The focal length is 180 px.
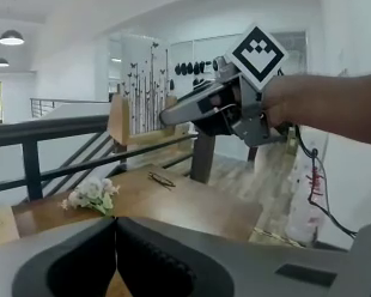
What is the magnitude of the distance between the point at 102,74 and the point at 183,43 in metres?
1.97

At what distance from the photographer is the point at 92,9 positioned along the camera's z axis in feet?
7.59

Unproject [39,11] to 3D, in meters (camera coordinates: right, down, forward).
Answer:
(-3.410, -3.618, 2.798)

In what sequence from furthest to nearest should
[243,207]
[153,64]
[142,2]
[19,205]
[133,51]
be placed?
[142,2] → [243,207] → [19,205] → [153,64] → [133,51]

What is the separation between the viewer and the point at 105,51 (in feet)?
9.83

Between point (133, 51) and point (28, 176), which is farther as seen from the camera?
point (28, 176)

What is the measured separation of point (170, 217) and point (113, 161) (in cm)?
45.9

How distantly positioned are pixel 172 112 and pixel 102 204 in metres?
0.46

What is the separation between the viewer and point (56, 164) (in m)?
1.83

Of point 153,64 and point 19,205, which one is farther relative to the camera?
point 19,205

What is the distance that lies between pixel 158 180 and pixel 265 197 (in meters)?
2.00

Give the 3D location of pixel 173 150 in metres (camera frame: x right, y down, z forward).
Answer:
(-0.236, 0.040, 3.958)

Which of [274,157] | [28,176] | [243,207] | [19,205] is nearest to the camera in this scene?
[19,205]

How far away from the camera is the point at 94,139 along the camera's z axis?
2223 mm

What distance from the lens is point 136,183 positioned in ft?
2.54

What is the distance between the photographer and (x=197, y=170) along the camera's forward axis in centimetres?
187.9

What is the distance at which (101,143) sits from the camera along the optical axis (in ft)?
7.79

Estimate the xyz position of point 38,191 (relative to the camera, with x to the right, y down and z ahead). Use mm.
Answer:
(-562, 193, 554)

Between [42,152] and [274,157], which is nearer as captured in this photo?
[42,152]

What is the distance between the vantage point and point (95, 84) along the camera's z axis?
3004mm

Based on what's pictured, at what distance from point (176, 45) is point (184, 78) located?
0.82m

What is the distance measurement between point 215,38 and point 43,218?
4.00 meters

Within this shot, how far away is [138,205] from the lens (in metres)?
0.63
